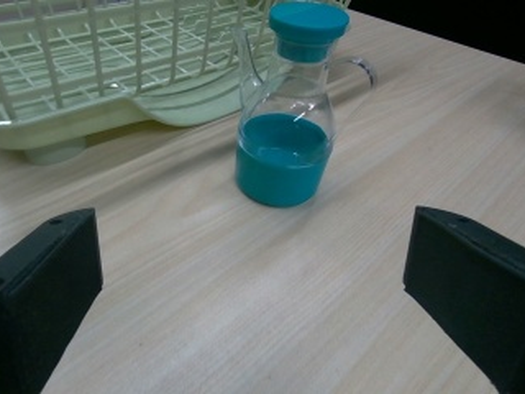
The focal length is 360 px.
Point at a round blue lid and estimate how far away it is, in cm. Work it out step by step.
Position in the image: (307, 25)
Edges: (274, 32), (343, 32)
Size in the image = 343 − 274 = 69 px
Actual size ≈ 3.5 cm
Depth = focal length × actual size ÷ size in the image = 360 × 3.5 ÷ 69 = 18.3 cm
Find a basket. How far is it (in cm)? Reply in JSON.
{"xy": [51, 69], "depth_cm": 22.0}
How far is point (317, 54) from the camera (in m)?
0.189
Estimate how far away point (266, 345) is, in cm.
18.0
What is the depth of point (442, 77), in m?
0.431
